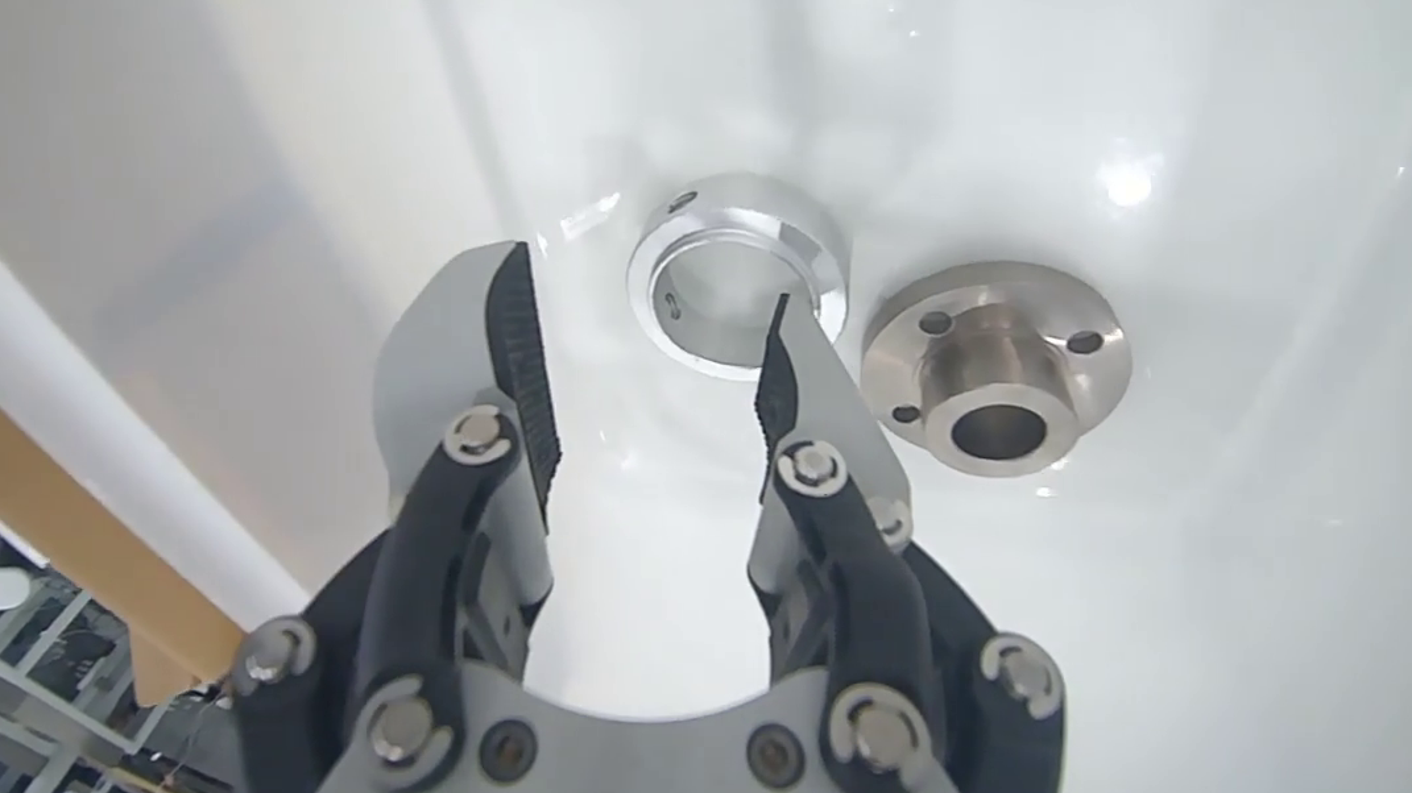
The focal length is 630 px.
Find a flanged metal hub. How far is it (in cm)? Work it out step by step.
Pixel: (993, 370)
Opposite edges: (914, 282), (1075, 443)
Span in the image = √((1075 − 914)² + (443 − 282)²) = 228 px
Actual span ≈ 4.6 cm
Distance from the camera = focal length × actual span / span in the image = 630 × 4.6 / 228 = 12.7 cm
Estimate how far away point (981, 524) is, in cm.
18.9
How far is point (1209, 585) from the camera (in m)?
0.18
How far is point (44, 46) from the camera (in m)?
0.11
